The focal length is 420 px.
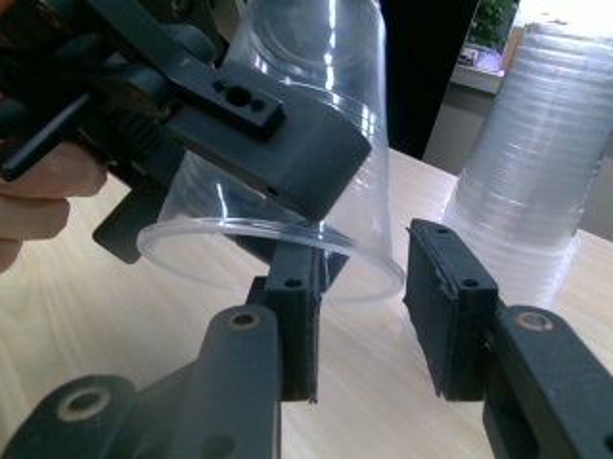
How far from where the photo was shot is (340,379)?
224 mm

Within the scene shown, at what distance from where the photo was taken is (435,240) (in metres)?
0.09

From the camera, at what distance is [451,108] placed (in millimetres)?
2016

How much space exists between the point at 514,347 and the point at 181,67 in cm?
7.5

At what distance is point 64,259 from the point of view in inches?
11.26

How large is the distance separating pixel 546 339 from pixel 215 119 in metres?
0.07

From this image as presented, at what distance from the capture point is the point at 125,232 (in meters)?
0.17

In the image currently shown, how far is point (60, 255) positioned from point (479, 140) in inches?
10.76

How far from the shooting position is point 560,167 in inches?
6.96

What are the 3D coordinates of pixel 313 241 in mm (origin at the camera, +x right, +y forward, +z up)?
(2, 88, -3)

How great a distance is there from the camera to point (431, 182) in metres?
0.54

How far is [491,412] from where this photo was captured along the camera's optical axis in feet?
0.24

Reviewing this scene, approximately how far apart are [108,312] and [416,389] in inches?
7.10

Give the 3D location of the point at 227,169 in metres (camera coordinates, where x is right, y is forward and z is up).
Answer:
(-0.014, 0.075, 0.011)

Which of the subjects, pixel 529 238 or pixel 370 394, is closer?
pixel 529 238

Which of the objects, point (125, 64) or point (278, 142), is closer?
point (278, 142)

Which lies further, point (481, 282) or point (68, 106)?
point (68, 106)
